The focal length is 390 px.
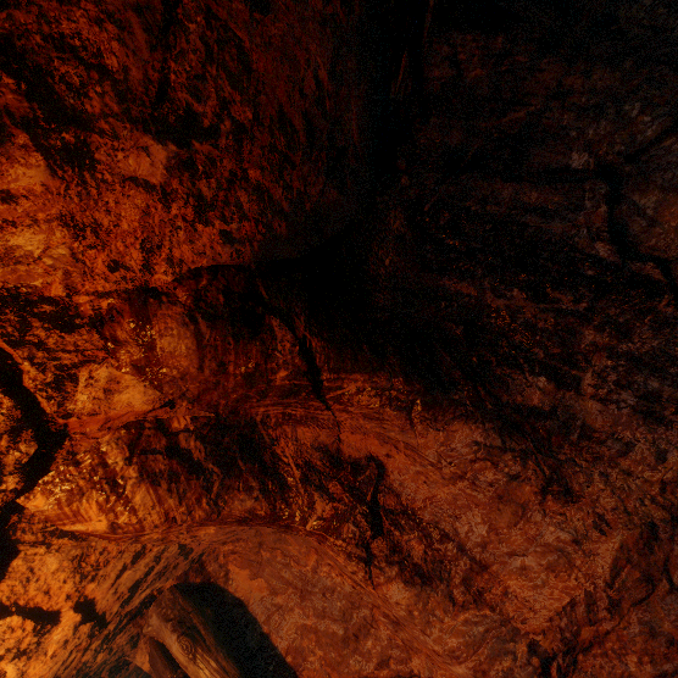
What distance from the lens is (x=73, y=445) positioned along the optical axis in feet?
5.85

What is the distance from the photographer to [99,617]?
2654mm

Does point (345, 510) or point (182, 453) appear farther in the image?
point (345, 510)

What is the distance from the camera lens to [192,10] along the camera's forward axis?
1298 mm

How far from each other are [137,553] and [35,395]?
5.55ft

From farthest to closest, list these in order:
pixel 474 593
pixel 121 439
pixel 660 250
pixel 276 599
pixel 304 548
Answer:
1. pixel 276 599
2. pixel 304 548
3. pixel 474 593
4. pixel 660 250
5. pixel 121 439

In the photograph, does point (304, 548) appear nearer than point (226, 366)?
No

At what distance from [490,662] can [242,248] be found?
2656 millimetres

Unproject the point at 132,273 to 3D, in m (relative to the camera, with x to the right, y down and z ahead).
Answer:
(-0.82, -0.26, 1.51)

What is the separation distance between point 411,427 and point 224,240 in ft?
5.04

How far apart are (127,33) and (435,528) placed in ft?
9.31

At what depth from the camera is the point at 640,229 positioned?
215 centimetres

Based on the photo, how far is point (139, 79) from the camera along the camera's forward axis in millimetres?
1273

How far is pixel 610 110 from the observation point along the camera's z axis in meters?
2.15

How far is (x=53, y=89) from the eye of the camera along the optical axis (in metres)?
1.10

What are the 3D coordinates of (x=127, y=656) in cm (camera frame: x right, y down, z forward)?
(-176, 264, 317)

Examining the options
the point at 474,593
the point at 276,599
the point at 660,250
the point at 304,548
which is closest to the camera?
the point at 660,250

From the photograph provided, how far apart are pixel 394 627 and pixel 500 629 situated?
0.73m

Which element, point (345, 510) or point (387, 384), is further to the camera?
point (345, 510)

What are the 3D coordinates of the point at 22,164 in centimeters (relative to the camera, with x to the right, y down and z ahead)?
(-94, -52, 114)

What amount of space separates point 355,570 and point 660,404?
79.2 inches

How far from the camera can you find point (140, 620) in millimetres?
3083

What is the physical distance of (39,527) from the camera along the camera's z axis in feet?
6.26
